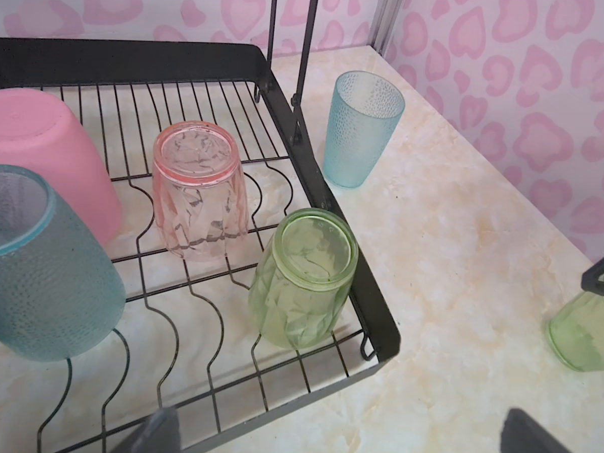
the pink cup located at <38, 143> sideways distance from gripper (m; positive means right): -0.188
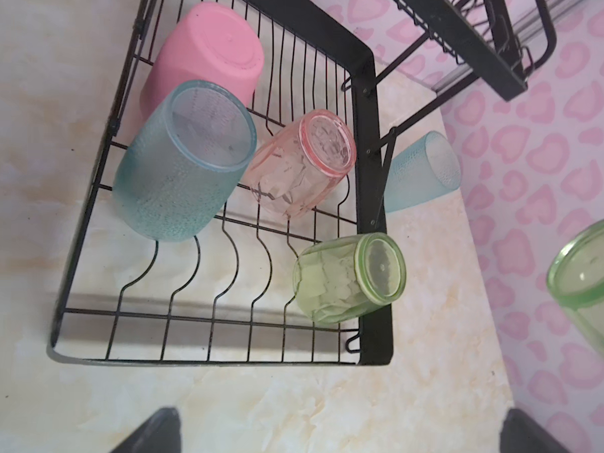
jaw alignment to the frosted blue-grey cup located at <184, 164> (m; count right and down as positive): -0.087, -0.033
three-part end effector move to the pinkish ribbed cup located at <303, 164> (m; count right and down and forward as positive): -0.026, -0.006, 0.234
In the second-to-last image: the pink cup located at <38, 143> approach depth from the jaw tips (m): 0.159
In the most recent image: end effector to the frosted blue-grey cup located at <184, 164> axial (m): 0.136
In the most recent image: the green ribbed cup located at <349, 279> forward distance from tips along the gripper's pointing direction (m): 0.191
